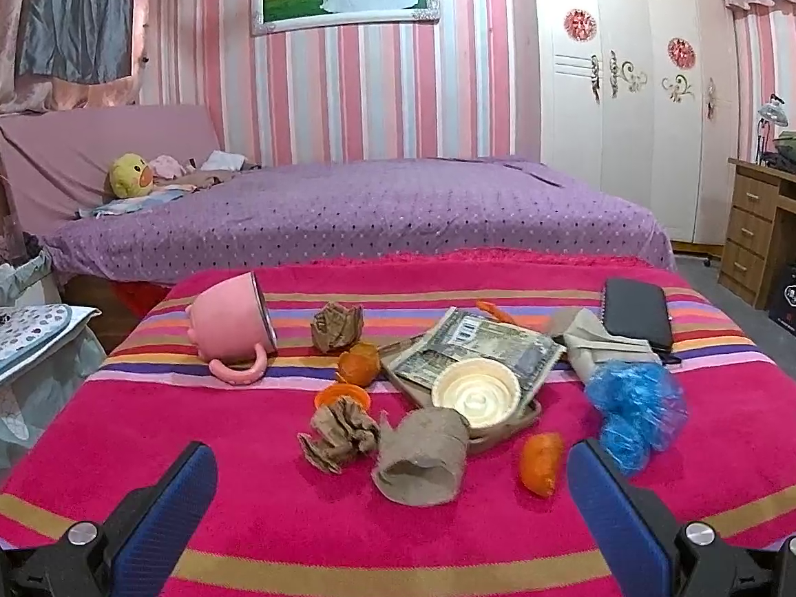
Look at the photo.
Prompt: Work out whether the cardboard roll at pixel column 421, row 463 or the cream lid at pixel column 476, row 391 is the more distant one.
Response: the cream lid

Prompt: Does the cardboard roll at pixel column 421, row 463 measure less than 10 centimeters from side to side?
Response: yes

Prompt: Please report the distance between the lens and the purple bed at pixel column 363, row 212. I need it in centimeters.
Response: about 111.7 centimeters

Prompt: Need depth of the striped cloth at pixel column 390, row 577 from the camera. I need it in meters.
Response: about 0.188 meters

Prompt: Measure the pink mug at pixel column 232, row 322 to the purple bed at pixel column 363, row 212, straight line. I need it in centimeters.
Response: about 82.8 centimeters

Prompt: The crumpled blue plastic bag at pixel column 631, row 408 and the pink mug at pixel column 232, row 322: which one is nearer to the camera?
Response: the crumpled blue plastic bag

